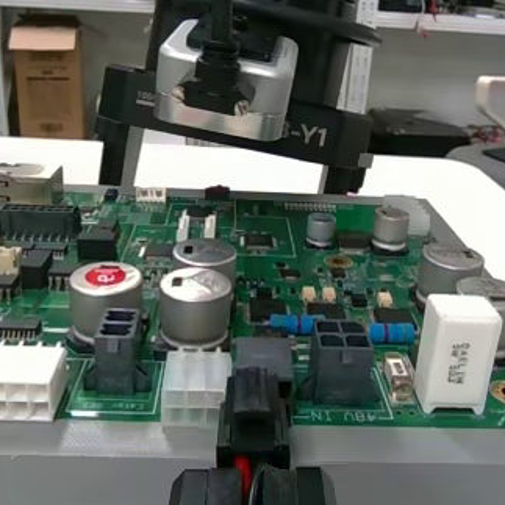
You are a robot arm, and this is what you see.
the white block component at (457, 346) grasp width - 1.6cm
